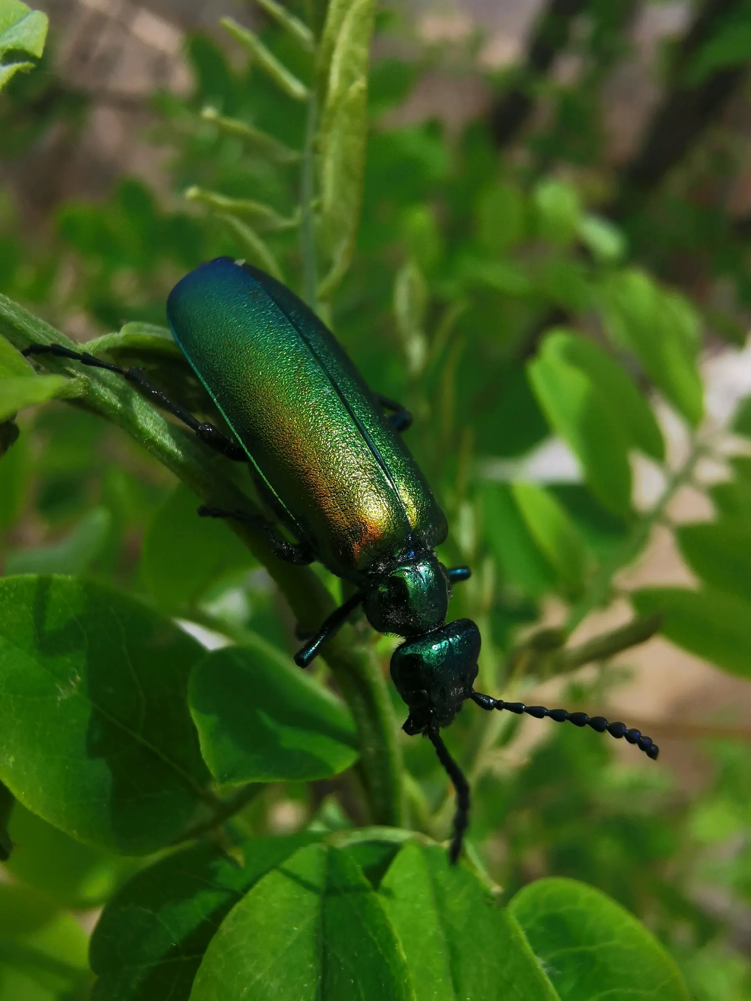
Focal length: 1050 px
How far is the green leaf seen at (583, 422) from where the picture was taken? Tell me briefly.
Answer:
Maybe 5.8 cm.
